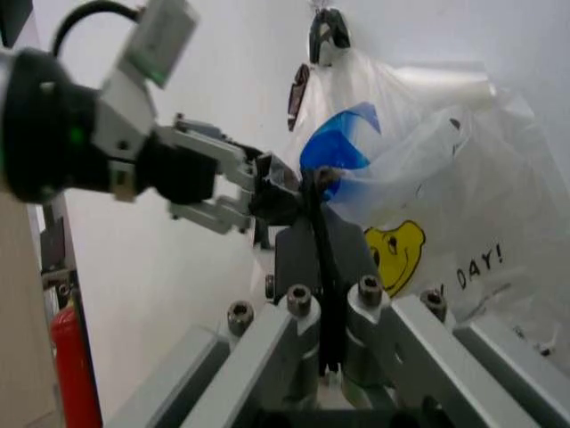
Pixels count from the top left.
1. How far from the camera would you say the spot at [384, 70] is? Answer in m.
Roughly 0.333 meters from the viewpoint.
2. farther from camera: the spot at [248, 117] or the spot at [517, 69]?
The farther one is the spot at [248, 117].
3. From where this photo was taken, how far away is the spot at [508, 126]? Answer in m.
Estimated at 0.261 meters.
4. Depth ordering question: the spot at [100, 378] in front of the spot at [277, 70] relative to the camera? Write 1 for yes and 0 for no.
0
